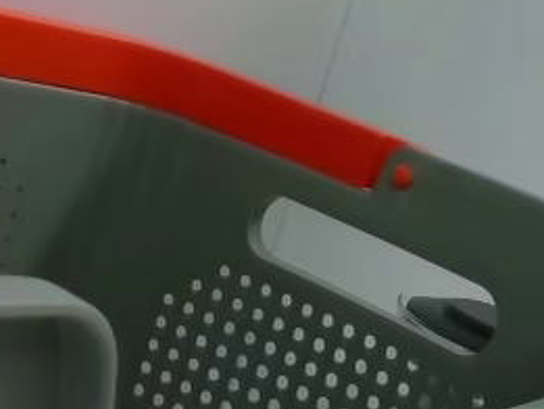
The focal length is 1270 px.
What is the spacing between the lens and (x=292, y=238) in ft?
2.178

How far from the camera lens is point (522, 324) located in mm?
429

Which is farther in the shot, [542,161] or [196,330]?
[542,161]

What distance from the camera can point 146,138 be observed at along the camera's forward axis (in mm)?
514

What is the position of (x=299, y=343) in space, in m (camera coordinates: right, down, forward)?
(0.010, 0.053, 0.487)

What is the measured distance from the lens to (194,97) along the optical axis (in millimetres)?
511

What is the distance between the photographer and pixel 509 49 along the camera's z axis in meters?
0.766

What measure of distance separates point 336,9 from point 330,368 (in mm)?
211

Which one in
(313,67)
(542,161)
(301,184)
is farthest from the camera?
(542,161)

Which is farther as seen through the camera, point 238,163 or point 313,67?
point 313,67

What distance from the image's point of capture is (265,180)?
0.498 m

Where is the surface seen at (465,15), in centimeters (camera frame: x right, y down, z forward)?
(10.9, -10.6, 71.1)

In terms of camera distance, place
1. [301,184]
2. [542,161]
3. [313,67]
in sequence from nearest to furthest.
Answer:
[301,184], [313,67], [542,161]

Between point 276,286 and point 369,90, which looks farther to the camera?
point 369,90

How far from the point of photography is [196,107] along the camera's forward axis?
51.1 cm

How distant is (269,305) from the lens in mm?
495

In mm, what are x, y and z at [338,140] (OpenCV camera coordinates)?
(25, -24, 484)

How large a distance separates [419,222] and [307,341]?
66 mm

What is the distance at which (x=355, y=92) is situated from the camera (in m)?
0.656

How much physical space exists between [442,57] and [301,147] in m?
0.241

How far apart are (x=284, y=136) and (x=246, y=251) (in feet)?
0.157

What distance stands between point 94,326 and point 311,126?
0.329 metres

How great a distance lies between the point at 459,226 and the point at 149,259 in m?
0.135
